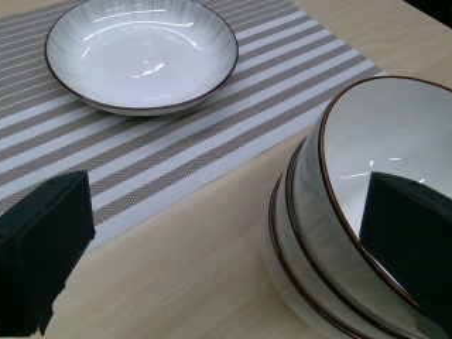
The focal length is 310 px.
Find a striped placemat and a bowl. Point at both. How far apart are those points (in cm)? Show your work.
Striped placemat: at (6, 132), depth ≈ 26.2 cm
Bowl: at (141, 54), depth ≈ 32.1 cm
Offset in the image plane ≈ 13.8 cm
Depth offset = 32.1 - 26.2 = 5.9 cm
Total distance = √(offset in the image plane² + depth offset²) = √(13.8² + 5.9²) = 15.0 cm
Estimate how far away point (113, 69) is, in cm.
30.5
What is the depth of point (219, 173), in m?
0.258
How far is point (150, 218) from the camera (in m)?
0.231
